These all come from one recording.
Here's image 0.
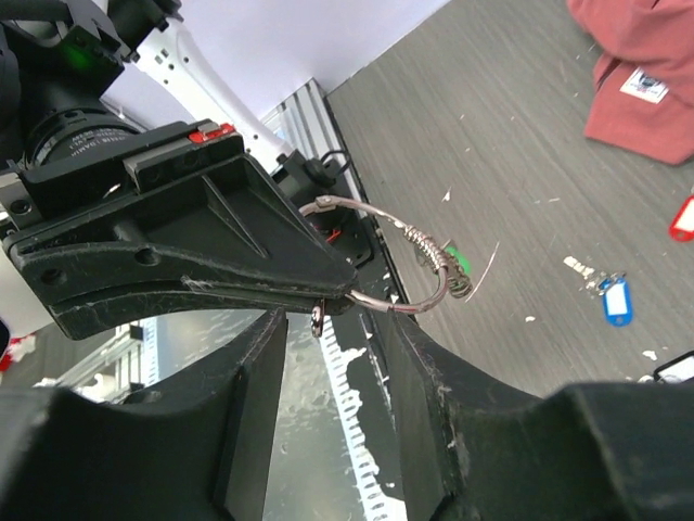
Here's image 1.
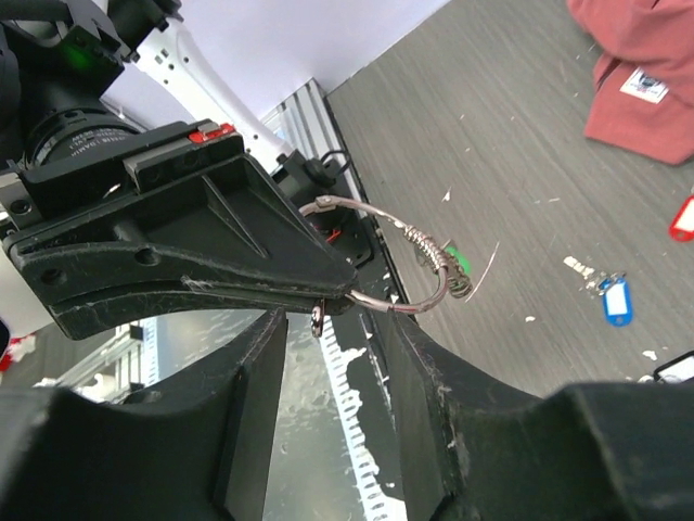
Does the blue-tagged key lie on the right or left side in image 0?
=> right
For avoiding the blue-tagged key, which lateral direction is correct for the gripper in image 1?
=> left
